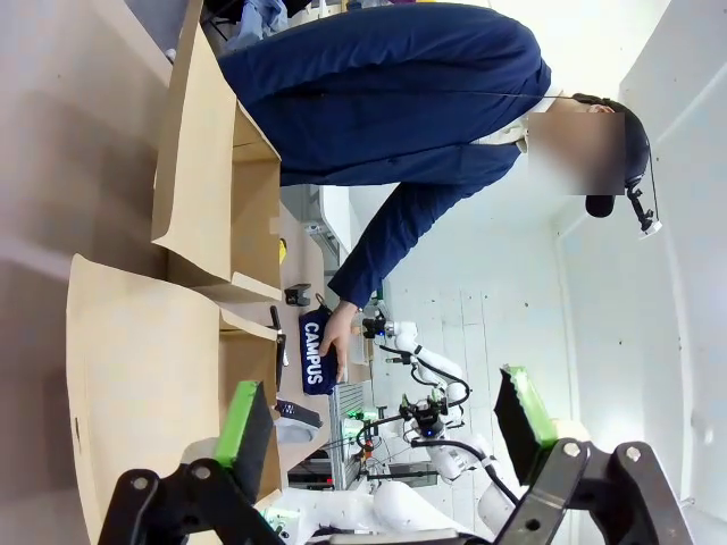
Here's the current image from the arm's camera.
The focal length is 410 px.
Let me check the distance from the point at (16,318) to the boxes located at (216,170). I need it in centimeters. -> 25.6 cm.
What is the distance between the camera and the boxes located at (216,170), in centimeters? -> 41.5 cm.
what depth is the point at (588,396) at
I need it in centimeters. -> 348.0 cm.
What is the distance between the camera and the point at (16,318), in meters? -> 0.235 m.
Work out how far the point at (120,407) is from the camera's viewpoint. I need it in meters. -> 0.250 m.
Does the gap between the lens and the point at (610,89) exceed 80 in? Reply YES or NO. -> YES.
